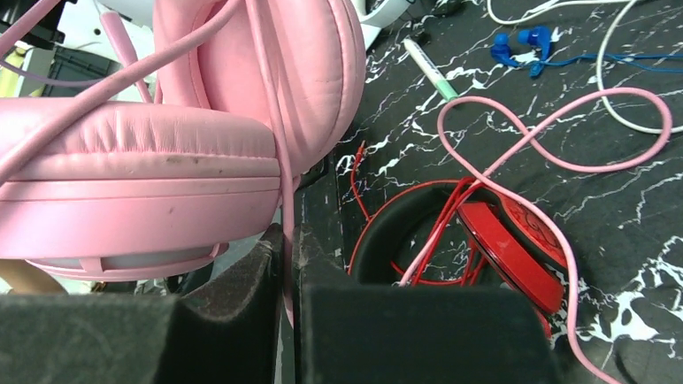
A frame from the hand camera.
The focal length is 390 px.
Drawing a vertical line through the pink headphones at 97,188, how many of the padded ear cup at 317,59 and the pink headphones at 97,188 lie strictly to its right in the picture: none or one?
one
To grab the pink headphones at 97,188, should the gripper head right or left in the camera's view?
left
Scanning the photo bottom row first and moving up, which gets encountered later, the pink headphones at 97,188 or the padded ear cup at 317,59?
the padded ear cup
